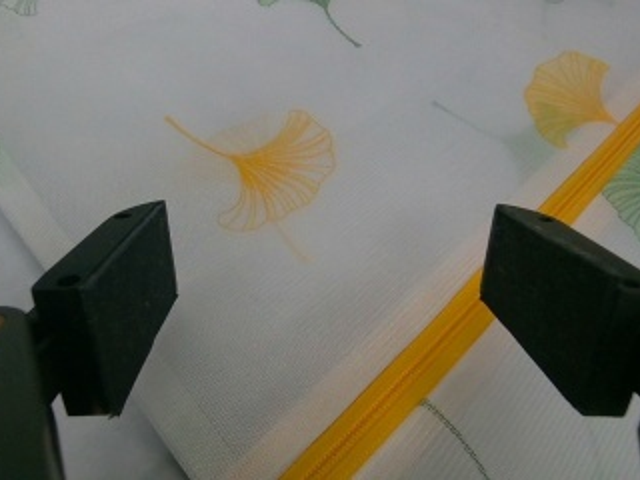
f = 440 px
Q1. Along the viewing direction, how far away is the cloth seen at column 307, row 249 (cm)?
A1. The depth is 13.4 centimeters.

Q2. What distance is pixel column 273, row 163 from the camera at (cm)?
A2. 14.8 centimeters, roughly.

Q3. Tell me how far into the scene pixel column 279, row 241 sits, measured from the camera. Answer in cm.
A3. 13.4 centimeters from the camera.

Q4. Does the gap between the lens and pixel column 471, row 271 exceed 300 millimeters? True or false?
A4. false

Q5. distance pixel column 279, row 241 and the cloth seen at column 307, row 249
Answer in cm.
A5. Just about 0.9 centimeters.

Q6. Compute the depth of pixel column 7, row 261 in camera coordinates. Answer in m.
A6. I'd estimate 0.122 meters.

